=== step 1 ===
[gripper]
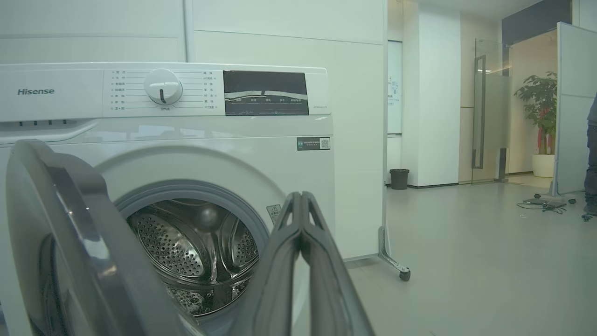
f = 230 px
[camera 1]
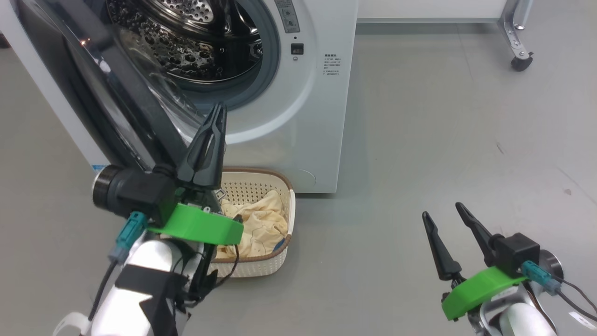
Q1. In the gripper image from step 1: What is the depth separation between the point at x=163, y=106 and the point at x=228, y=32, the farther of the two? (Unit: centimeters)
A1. 50.1 centimetres more distance.

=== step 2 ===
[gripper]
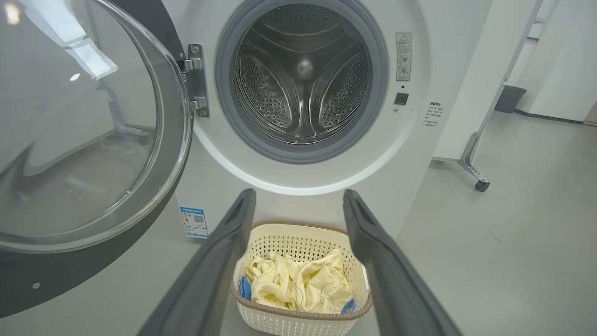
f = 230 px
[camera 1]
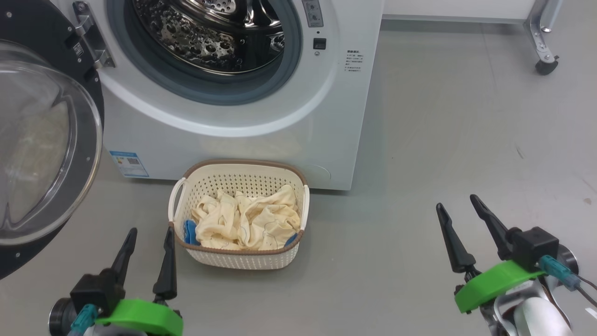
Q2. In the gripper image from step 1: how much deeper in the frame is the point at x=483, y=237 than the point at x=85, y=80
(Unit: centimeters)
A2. Roughly 124.6 centimetres farther from the camera.

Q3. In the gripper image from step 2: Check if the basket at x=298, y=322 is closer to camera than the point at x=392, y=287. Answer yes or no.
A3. No

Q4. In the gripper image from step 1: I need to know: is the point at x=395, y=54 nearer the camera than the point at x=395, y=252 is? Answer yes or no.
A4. No

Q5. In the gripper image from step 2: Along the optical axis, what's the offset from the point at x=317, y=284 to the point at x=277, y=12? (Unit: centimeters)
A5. My estimate is -10.6 centimetres.

